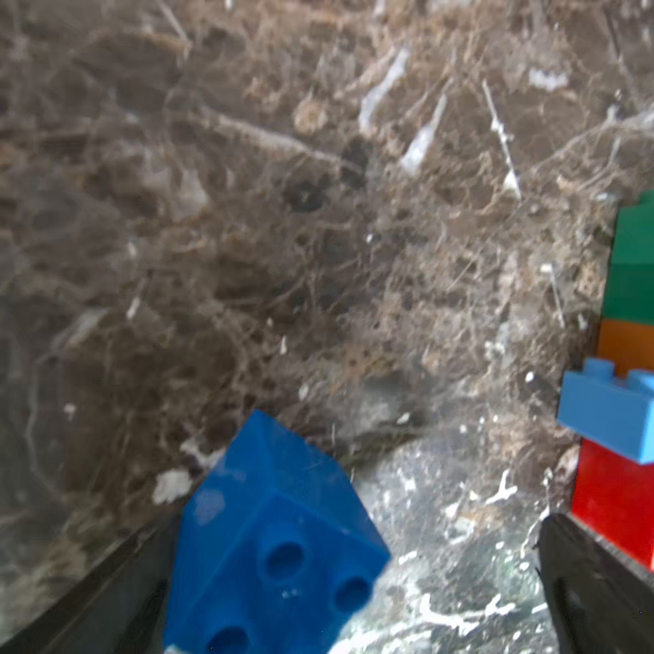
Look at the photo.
State the distance between the gripper fingertips and the dark blue square brick at (274, 538).
The gap between the jaw tips and the dark blue square brick at (274, 538) is about 3.9 cm.
